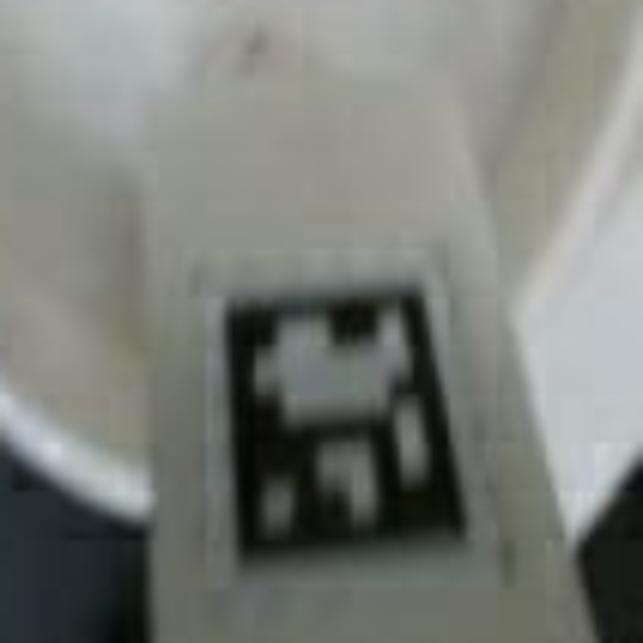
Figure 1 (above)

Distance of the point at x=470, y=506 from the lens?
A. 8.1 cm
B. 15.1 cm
A. 8.1 cm

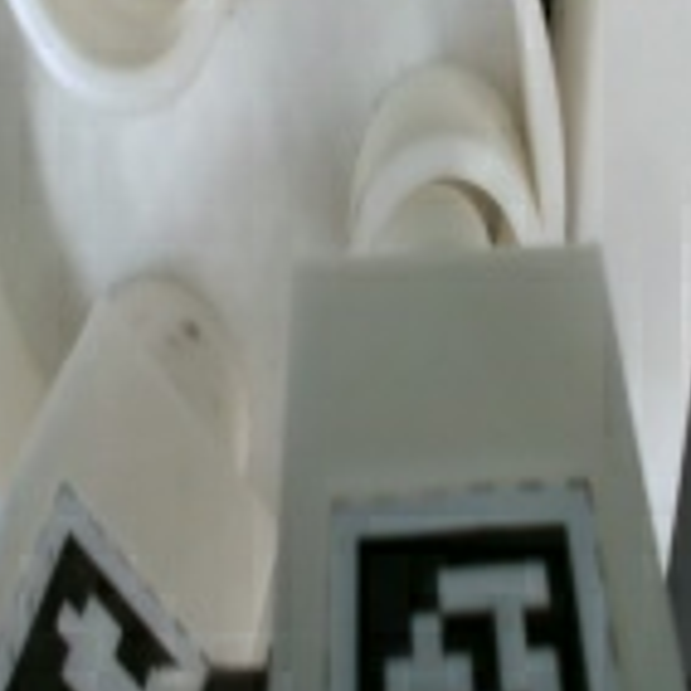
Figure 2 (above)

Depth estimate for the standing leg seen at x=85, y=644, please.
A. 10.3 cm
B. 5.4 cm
A. 10.3 cm

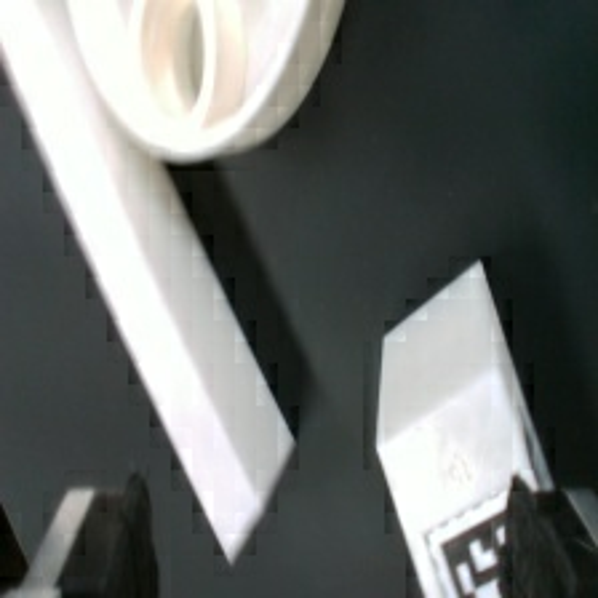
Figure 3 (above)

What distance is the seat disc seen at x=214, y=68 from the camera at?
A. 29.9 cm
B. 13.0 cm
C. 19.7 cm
B. 13.0 cm

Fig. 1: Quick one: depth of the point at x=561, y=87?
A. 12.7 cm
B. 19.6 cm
A. 12.7 cm

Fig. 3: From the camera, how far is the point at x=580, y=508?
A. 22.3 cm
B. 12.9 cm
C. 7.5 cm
C. 7.5 cm

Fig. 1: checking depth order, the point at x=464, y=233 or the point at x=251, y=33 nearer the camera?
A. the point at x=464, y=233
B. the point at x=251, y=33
A. the point at x=464, y=233

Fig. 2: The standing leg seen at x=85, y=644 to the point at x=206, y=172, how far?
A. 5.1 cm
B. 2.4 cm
A. 5.1 cm

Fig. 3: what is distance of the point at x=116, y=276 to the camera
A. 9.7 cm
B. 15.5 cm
B. 15.5 cm

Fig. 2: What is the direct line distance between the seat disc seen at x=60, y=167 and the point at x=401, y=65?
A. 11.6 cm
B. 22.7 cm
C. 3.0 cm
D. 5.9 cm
D. 5.9 cm

